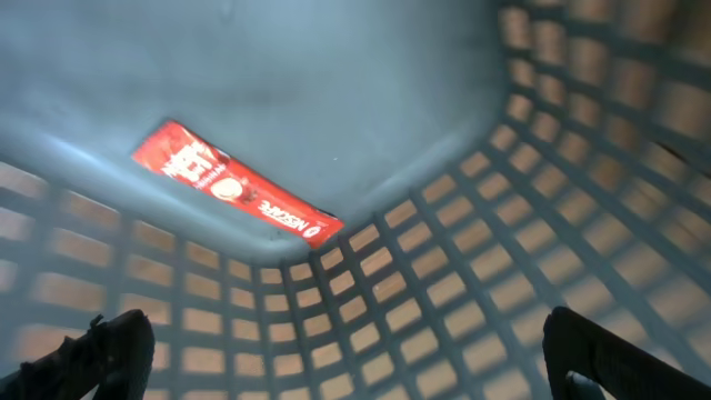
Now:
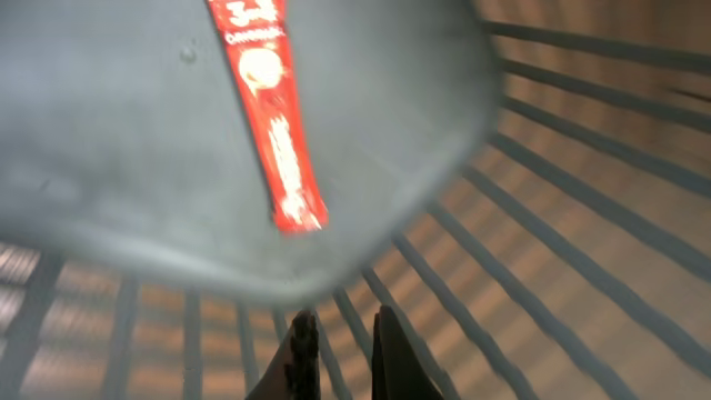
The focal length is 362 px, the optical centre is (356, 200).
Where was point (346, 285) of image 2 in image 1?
[320, 249]
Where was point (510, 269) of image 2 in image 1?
[471, 265]
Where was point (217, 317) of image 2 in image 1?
[201, 261]
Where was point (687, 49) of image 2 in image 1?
[661, 122]
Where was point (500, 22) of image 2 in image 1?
[516, 46]
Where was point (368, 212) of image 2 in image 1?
[355, 189]
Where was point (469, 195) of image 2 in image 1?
[449, 192]
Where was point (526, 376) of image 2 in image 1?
[464, 355]
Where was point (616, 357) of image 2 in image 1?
[539, 352]
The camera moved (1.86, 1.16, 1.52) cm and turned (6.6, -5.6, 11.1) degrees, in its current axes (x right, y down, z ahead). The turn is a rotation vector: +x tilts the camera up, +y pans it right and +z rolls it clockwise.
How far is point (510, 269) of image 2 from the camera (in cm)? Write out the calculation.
Same point in image 1: (471, 265)
Lens distortion: small
Corrected for the turn = (471, 265) rotated by (-6.6, 5.6, -11.1) degrees = (530, 284)
Parallax in x = 530 - 510 = 20 px
Pixels from centre = 530 - 356 = 174 px
Depth = (focal length * move right - pixels from centre * move ahead) / parallax = (362 * 1.86 - 174 * 1.52) / 20 = (673.32 - 264.48) / 20 = 408.84 / 20 = 20.4 cm
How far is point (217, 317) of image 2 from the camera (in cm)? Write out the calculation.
Same point in image 1: (201, 261)
Lens distortion: small
Corrected for the turn = (201, 261) rotated by (-6.6, 5.6, -11.1) degrees = (255, 327)
Parallax in x = 255 - 217 = 38 px
Pixels from centre = 255 - 356 = -101 px
Depth = (focal length * move right - pixels from centre * move ahead) / parallax = (362 * 1.86 - (-101) * 1.52) / 38 = (673.32 - (-153.52)) / 38 = 826.84 / 38 = 21.8 cm
